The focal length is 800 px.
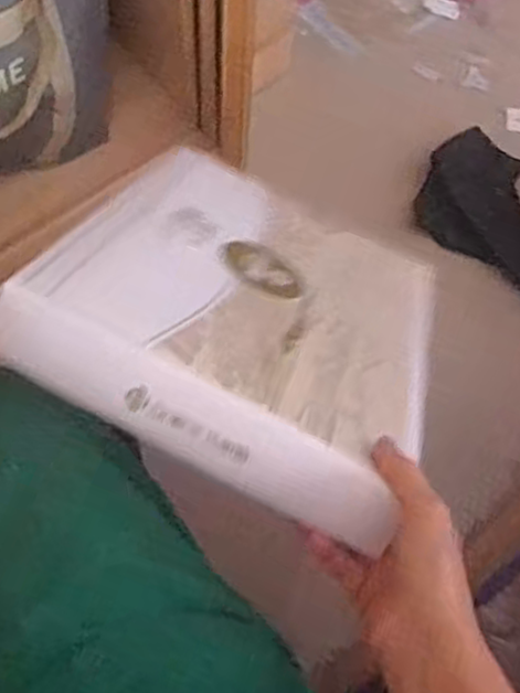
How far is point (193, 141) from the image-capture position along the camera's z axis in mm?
1102

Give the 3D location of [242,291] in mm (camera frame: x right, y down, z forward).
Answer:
(-13, -44, 599)

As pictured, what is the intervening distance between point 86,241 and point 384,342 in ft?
0.813

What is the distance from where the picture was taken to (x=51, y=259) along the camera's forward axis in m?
0.522

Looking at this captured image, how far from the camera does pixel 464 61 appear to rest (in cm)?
132.6

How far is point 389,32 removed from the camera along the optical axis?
133.4 centimetres

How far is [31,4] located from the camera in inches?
30.98

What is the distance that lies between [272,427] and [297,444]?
0.018 m

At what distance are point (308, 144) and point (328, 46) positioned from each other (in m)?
0.168

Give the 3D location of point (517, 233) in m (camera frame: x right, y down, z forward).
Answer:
(0.373, -0.170, 1.151)

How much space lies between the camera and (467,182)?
119.1cm

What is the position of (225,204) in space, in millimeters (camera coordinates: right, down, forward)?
(-31, -130, 705)

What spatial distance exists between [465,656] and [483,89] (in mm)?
1080

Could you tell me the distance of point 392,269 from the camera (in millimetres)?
735

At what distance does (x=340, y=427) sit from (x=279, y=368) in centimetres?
5.6

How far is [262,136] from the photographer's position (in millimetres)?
1282

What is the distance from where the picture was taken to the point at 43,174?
105.9cm
